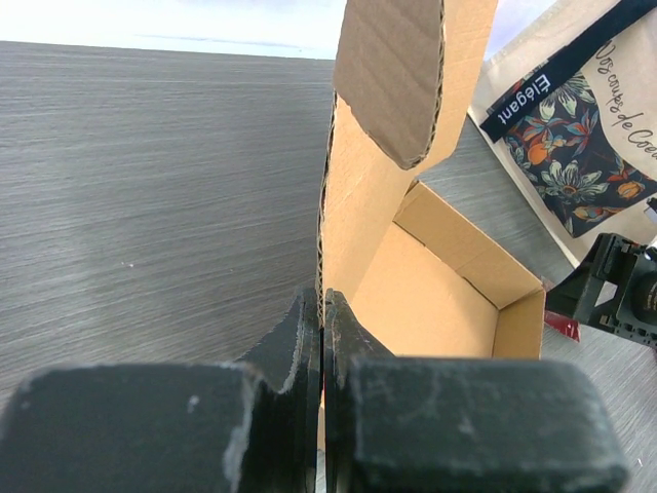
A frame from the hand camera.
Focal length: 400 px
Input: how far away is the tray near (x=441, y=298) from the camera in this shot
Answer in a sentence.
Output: As far as I can tell, the tray near (x=441, y=298) is 17.2 inches from the camera.
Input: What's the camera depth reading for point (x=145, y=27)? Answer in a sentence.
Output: The depth of point (x=145, y=27) is 16.4 inches.
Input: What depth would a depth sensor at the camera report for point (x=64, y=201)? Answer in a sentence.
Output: The camera sees point (x=64, y=201) at a depth of 12.2 inches.
